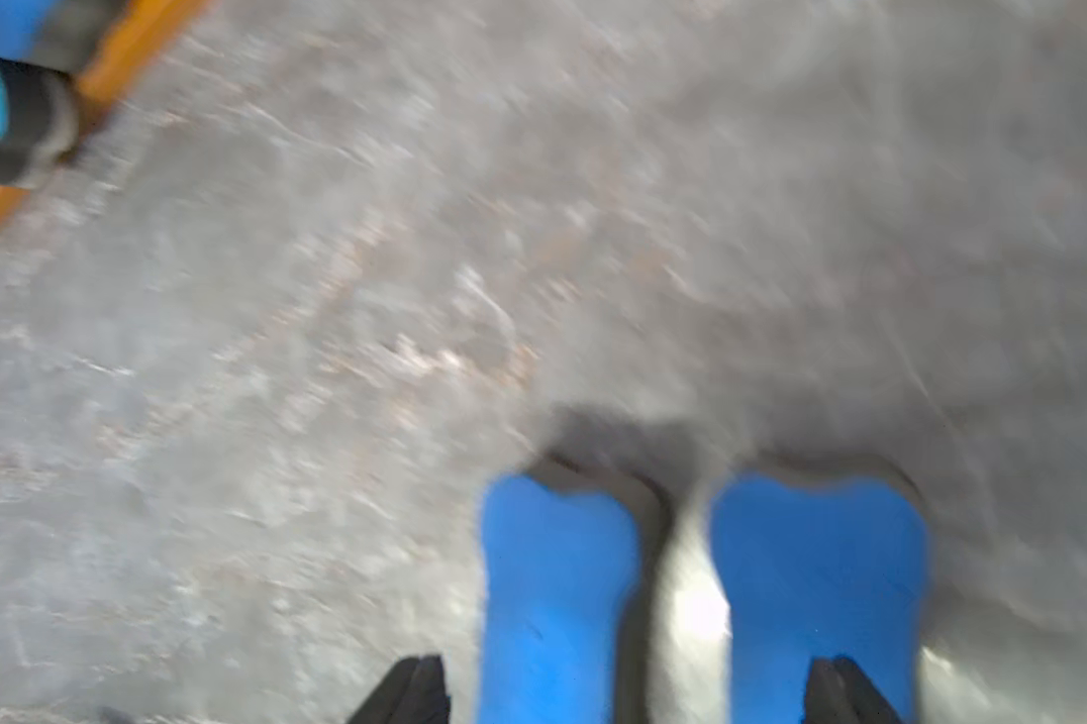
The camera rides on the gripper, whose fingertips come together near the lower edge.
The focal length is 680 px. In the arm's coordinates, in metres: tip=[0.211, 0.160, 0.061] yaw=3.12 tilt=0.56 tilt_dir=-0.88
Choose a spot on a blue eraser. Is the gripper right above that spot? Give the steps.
Blue eraser: pixel (568, 527)
Spot straight below the gripper: (717, 557)
Error right in the image: about -0.025 m
Error up in the image: about 0.009 m
Image right, in the arm's axes = (cos(yaw), sin(yaw)) = (cos(3.12), sin(3.12)) = (-1.000, 0.022)
Image up, in the arm's axes = (-sin(yaw), cos(yaw)) = (-0.022, -1.000)
Move = error right * image right + error up * image up = -0.025 * (-1.000, 0.022) + 0.009 * (-0.022, -1.000) = (0.025, -0.010) m
Target = tip + move = (0.211, 0.160) + (0.025, -0.010) = (0.236, 0.150) m
Distance to move = sqrt(0.025^2 + (-0.010)^2) = 0.027 m
Lined up (within 0.02 m)? 0.027 >= 0.02, so no
